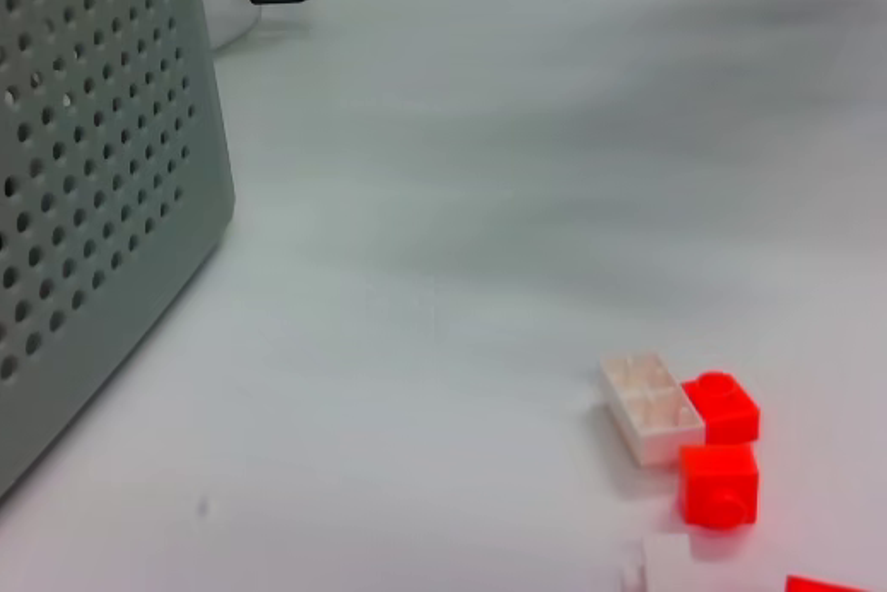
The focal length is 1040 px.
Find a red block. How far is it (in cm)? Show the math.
Position in the image: (718, 476)
Endpoints: (718, 445), (718, 529)
Size in the image = 529 - 445 = 84 px
Actual size: about 1.8 cm
Distance from the camera = focal length * actual size / size in the image = 1040 * 1.8 / 84 = 22.3 cm
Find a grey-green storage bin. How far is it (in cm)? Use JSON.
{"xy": [11, 168], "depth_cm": 26.1}
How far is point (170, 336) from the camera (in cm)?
33.7
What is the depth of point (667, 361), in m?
0.291
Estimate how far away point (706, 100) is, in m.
0.432
